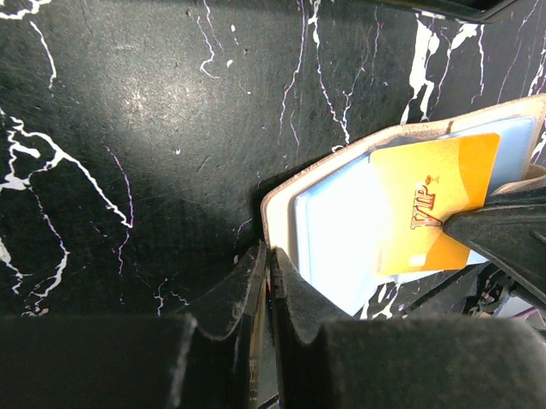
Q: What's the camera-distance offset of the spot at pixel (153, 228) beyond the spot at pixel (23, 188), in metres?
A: About 0.027 meters
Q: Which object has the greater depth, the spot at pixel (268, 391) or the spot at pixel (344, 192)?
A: The spot at pixel (268, 391)
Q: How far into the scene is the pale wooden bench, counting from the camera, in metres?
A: I can't tell, because I don't see any pale wooden bench.
